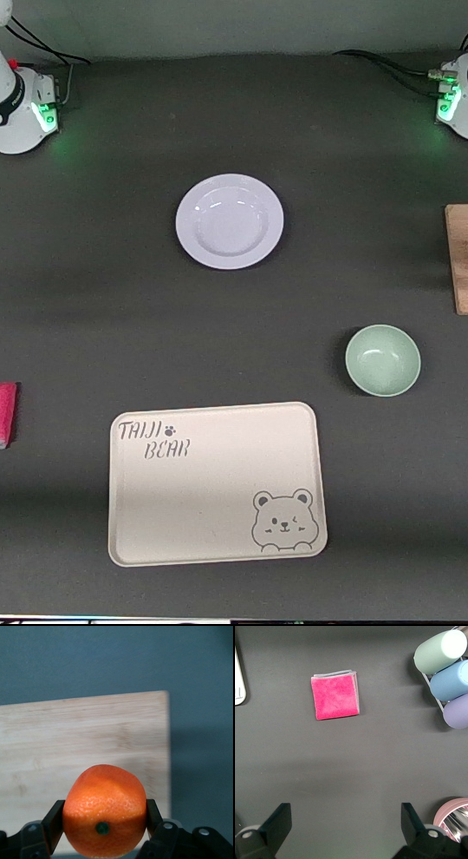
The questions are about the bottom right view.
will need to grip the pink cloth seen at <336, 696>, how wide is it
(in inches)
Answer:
roughly 4.8 in
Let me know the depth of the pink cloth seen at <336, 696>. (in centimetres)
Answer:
About 51.2 cm.
